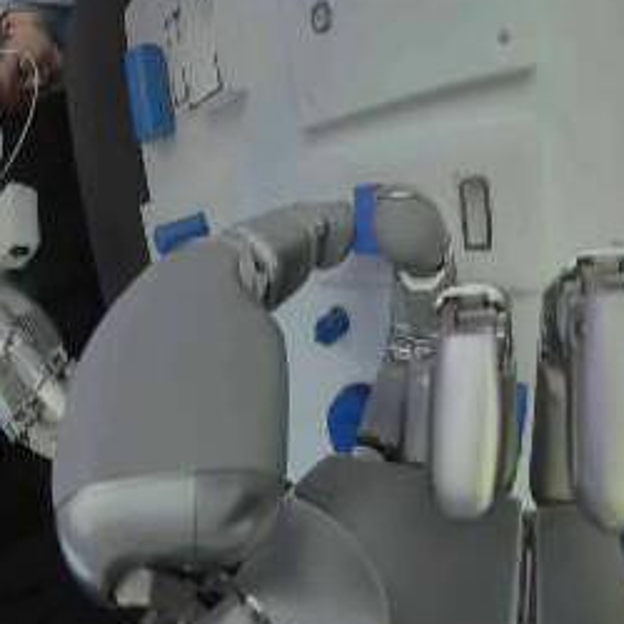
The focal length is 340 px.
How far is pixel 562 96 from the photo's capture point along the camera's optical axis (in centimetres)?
8.8

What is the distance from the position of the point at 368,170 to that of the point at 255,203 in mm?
85

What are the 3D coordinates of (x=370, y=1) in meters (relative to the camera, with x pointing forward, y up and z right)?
(0.118, 0.104, 0.023)

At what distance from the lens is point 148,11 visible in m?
0.238

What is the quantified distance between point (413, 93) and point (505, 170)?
4.4cm

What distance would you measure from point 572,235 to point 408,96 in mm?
78

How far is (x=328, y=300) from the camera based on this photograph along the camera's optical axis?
19.8 cm

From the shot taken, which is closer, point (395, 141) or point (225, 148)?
point (395, 141)

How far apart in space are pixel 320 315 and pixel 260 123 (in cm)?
9.9

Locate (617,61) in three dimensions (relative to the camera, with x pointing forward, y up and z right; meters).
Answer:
(0.071, 0.065, 0.102)

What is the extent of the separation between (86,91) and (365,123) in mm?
495

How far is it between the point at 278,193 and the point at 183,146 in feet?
0.370

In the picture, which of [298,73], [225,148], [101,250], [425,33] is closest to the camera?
[425,33]

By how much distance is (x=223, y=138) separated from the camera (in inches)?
8.44

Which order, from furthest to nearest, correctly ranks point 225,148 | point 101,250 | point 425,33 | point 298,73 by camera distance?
point 101,250 > point 225,148 > point 298,73 > point 425,33

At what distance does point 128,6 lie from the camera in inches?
10.29

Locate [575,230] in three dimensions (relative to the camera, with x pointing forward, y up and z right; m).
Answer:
(0.099, 0.021, 0.095)

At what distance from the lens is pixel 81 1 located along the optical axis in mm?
361

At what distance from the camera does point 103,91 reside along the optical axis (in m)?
0.360

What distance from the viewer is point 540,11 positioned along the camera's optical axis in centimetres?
8.3

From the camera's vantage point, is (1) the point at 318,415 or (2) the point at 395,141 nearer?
(2) the point at 395,141

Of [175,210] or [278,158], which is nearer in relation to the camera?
[278,158]

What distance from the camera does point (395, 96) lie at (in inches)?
4.93
